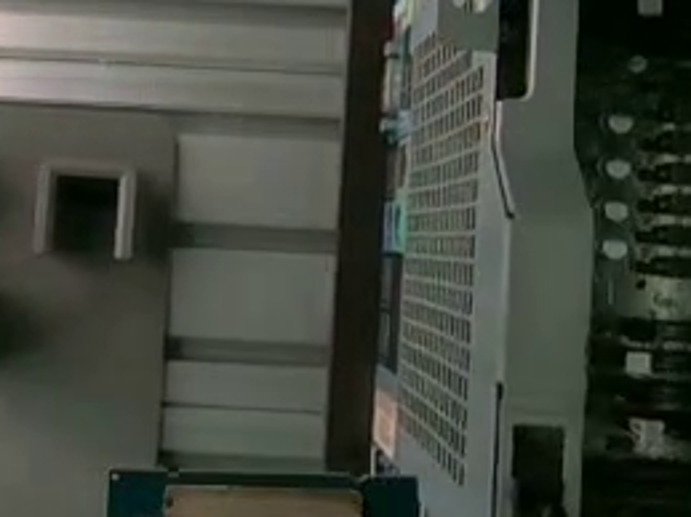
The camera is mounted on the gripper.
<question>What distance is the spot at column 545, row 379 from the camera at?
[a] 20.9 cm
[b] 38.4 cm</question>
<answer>a</answer>
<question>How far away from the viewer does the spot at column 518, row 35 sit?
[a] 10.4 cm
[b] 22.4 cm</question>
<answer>b</answer>
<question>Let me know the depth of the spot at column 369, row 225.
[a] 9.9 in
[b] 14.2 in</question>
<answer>b</answer>
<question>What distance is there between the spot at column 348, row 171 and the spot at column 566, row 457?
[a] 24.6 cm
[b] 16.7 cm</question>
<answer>b</answer>
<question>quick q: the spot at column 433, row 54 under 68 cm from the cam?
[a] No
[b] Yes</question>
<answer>b</answer>
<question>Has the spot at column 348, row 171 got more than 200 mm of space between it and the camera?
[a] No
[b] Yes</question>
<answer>b</answer>
